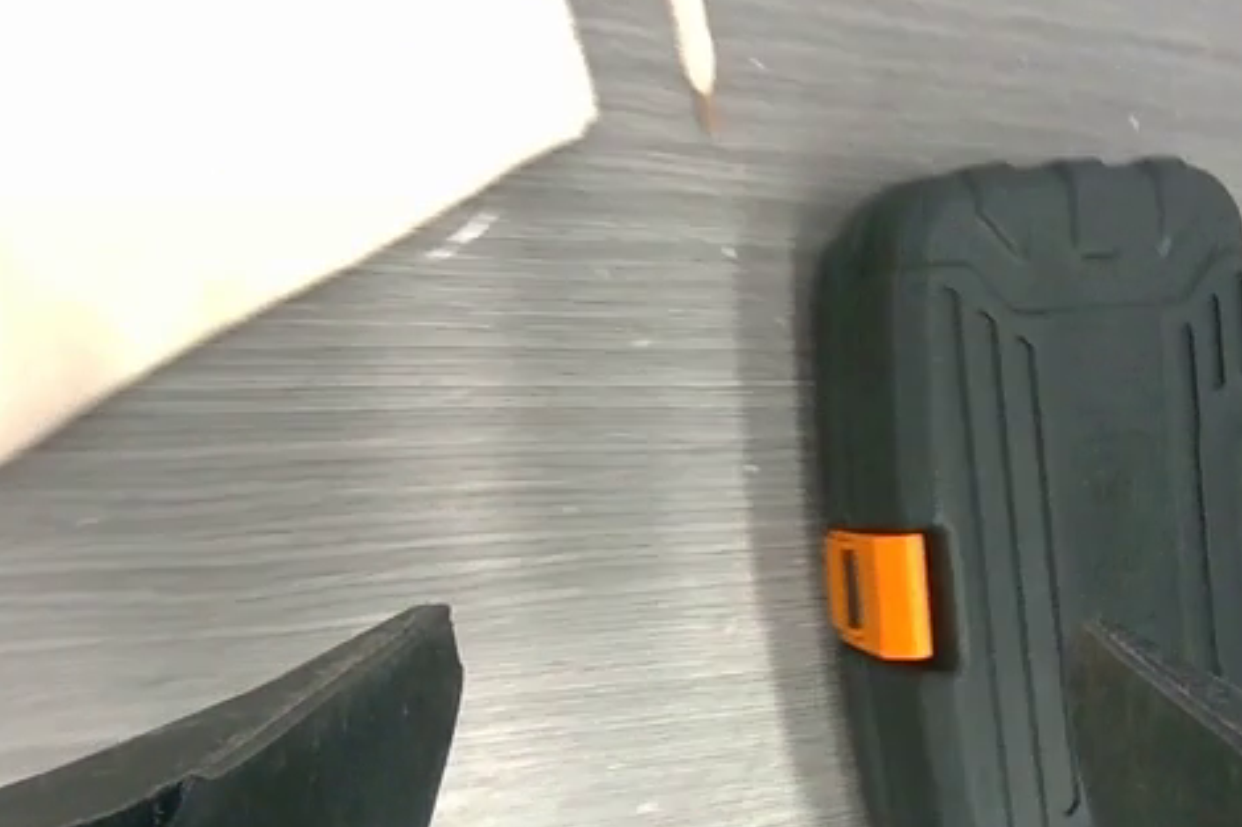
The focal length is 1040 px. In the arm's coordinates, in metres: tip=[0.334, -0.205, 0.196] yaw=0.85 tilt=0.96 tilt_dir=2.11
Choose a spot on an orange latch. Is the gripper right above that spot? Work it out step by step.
Orange latch: at (876, 572)
Spot straight below the gripper: (529, 577)
Gap right in the picture ~ 0.091 m
Gap up in the picture ~ 0.003 m
Picture right, in the arm's axes = (cos(yaw), sin(yaw)) = (cos(0.85), sin(0.85)) = (0.660, 0.751)
Picture up, in the arm's axes = (-sin(yaw), cos(yaw)) = (-0.751, 0.660)
Move = gap right * picture right + gap up * picture up = 0.091 * (0.660, 0.751) + 0.003 * (-0.751, 0.660) = (0.058, 0.070) m
New position = tip + move = (0.334, -0.205) + (0.058, 0.070) = (0.392, -0.135) m
Length of the move = sqrt(0.058**2 + 0.070**2) = 0.091 m
Lined up (within 0.02 m)? 0.091 >= 0.02, so no
